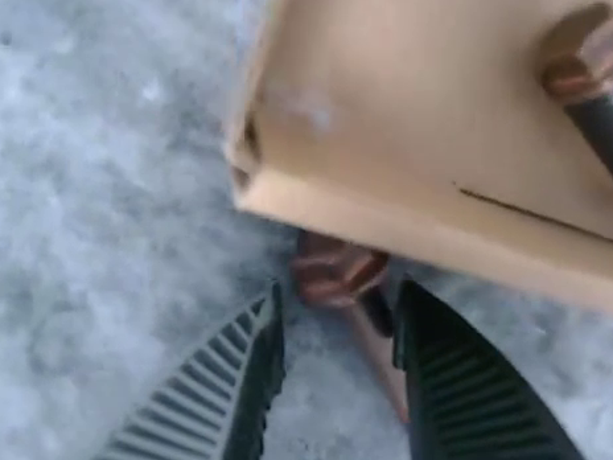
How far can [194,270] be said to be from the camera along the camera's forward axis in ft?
0.418

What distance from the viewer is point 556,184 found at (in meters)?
0.132

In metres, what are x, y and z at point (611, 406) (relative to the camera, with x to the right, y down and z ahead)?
(0.077, 0.045, 0.146)

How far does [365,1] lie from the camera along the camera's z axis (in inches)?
4.62

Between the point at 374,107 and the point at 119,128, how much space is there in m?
0.051

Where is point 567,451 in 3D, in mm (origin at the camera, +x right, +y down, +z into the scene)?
(36, 30, 79)

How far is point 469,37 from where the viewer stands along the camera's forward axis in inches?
4.78

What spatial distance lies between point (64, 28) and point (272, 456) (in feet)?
0.331

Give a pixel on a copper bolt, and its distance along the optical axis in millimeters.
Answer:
(338, 267), 117 millimeters

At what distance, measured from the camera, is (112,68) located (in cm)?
11.7

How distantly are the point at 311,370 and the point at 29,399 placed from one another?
60 millimetres

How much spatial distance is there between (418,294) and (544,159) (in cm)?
4.3

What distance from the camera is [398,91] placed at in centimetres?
12.3

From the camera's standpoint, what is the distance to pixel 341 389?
0.454 ft

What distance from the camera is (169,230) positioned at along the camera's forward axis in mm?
125
